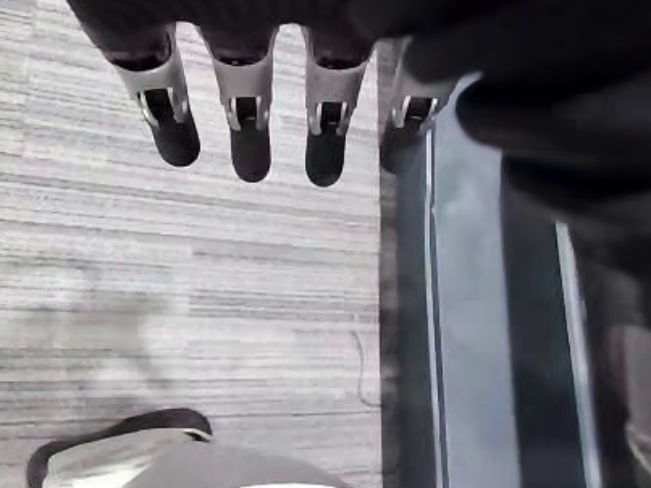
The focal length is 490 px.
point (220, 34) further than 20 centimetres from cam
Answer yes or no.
no
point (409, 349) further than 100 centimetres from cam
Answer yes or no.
no
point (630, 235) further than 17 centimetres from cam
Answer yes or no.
no
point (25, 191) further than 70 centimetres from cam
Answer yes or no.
no
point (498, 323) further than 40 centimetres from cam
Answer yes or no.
yes
